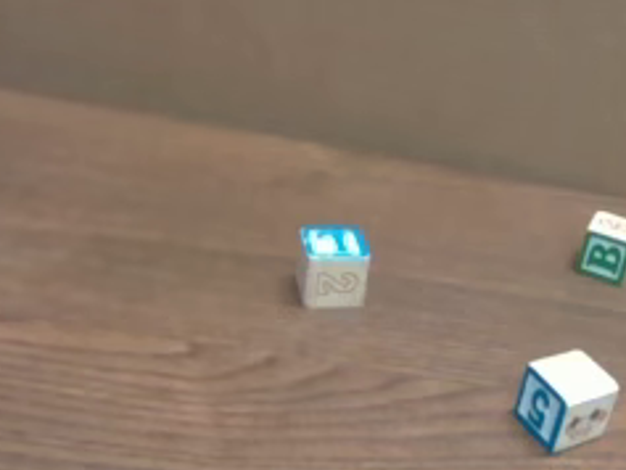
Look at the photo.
- Please report the distance between the lens and the surface at column 386, row 268. Answer in a sentence.
- I'd estimate 0.489m.
- Say which is nearer to the lens: the surface at column 447, row 450 or the surface at column 392, row 231. Answer in a sentence.
- The surface at column 447, row 450 is closest.
- Say the depth of the surface at column 25, row 114. Tell me briefly.
- Looks like 0.622m.
- Depth estimate for the surface at column 260, row 444, please. Answer in a sentence.
- I'd say 0.355m.
- Between the surface at column 439, row 112 and the surface at column 392, row 231, how far is it? Tell me briefly.
- About 0.132m apart.
- how far the surface at column 260, row 444 from the surface at column 320, row 191
Tell me briefly.
- 0.243m
- From where this photo was taken, how far away is the surface at column 320, row 191? Answer in a sentence.
- It's about 0.568m away.
